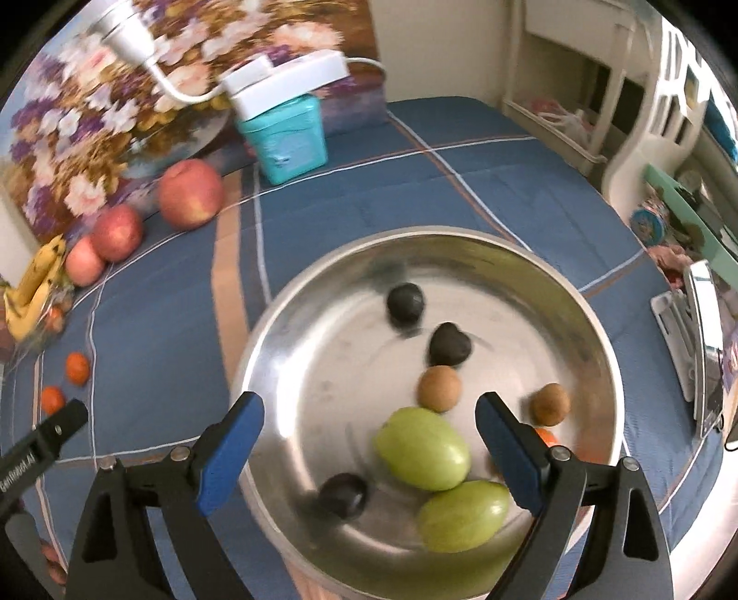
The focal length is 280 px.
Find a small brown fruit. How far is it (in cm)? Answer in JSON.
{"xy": [439, 386], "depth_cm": 14.6}
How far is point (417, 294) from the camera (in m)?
0.17
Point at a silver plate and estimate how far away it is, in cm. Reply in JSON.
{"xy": [331, 369], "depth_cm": 17.6}
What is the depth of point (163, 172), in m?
0.26
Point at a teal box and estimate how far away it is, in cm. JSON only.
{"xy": [285, 136], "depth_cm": 22.5}
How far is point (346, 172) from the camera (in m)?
0.27
